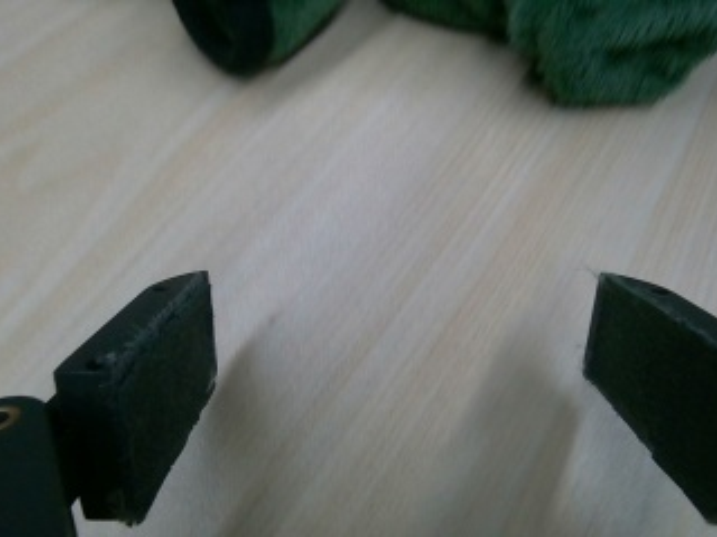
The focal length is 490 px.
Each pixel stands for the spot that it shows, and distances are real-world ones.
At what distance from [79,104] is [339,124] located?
77 mm

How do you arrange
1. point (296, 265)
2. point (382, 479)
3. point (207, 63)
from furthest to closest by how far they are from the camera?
point (207, 63) → point (296, 265) → point (382, 479)

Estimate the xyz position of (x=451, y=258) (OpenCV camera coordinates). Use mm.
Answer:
(23, -3, 122)

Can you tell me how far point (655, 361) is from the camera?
0.234 ft

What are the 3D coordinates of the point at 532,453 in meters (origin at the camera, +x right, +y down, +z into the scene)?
(0.037, 0.039, 0.103)

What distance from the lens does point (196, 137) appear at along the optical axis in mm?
138

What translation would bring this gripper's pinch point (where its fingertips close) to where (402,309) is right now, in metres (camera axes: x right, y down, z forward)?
(0.001, 0.002, 0.003)

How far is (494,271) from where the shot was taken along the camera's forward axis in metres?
0.12

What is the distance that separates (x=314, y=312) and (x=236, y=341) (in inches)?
0.76

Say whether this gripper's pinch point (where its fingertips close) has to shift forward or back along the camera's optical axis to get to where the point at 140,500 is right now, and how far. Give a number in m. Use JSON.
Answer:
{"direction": "back", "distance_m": 0.052}

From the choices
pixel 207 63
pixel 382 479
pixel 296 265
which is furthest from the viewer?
pixel 207 63

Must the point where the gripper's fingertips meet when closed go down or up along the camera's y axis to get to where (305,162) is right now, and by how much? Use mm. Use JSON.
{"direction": "up", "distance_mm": 37}

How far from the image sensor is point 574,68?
13.2 centimetres

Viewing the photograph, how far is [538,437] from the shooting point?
0.342ft

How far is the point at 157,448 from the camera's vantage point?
0.07m

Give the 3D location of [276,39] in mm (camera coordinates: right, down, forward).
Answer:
(-23, -65, 138)

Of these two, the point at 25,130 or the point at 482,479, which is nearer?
the point at 482,479

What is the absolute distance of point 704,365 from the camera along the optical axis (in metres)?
0.06

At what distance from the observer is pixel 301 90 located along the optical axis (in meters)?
0.15

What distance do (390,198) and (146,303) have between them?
7.2cm

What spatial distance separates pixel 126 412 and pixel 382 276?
7.0 cm

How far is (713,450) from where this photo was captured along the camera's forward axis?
0.197 feet

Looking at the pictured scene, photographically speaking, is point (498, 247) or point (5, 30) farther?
point (5, 30)

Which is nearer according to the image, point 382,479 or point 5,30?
point 382,479

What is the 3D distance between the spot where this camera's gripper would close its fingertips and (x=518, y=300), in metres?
0.03

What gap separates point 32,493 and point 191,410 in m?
0.04

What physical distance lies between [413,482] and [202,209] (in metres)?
0.08
